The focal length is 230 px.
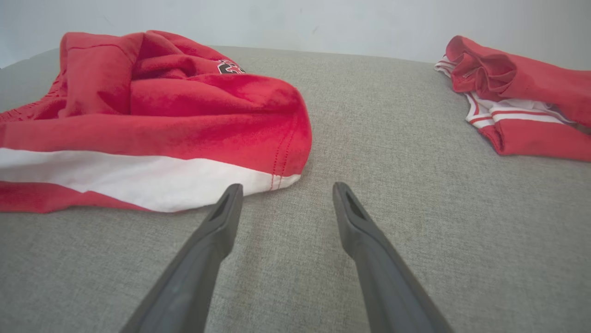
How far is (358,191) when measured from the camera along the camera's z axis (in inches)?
6.15

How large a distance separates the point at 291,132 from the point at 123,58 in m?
0.128

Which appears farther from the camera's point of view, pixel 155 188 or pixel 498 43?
pixel 498 43

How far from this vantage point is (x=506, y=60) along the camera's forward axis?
18.9cm

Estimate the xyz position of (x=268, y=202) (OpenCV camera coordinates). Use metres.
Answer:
(-0.019, 0.012, 0.153)

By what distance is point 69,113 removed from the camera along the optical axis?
0.146 metres

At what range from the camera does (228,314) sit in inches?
4.47

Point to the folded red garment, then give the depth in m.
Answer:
(521,88), 0.177 m

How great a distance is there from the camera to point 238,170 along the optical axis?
0.485 feet

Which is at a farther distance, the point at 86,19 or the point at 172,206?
the point at 86,19

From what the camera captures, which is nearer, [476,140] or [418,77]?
[476,140]

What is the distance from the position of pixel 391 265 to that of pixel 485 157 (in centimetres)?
16.9

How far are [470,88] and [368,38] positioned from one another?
0.328 m

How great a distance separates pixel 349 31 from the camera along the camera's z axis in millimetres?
482

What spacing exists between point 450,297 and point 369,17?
0.532 meters

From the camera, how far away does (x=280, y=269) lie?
0.415ft

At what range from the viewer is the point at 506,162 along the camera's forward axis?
0.174 meters

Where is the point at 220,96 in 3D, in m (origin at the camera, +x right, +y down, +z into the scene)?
(-0.049, -0.057, 0.146)
